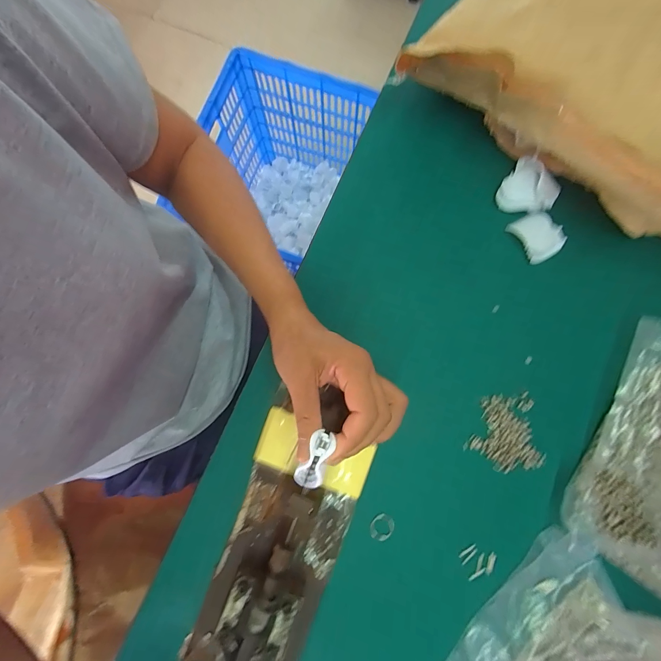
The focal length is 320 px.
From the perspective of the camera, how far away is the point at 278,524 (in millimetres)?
302

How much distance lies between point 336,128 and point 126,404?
89.5 centimetres

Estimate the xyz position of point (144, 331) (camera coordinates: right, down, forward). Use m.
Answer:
(-0.153, 0.001, 0.265)

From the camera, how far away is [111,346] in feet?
0.76

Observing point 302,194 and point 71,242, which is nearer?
point 71,242

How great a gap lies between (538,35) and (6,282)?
18.02 inches

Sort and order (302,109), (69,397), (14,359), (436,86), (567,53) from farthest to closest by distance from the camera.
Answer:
(302,109), (436,86), (567,53), (69,397), (14,359)

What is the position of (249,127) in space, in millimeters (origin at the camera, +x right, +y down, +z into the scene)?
(-238, -592, 939)

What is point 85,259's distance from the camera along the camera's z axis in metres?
0.20

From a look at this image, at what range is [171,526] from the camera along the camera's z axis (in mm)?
567

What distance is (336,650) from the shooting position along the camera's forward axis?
294 mm

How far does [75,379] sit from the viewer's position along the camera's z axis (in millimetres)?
214

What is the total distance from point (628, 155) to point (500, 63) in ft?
0.45

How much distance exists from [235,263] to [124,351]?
11.8cm

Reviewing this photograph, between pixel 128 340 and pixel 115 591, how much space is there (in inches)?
16.69

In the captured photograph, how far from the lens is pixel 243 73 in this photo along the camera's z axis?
2.648 ft

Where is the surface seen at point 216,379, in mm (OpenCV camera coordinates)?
(-148, 64, 420)

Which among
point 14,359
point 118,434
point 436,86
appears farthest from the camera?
point 436,86

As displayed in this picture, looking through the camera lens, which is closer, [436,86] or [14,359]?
[14,359]

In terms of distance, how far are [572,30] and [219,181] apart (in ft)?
1.17

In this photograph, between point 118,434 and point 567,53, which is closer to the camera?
point 118,434

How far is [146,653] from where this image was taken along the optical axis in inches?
11.18

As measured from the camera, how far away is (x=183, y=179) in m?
0.32
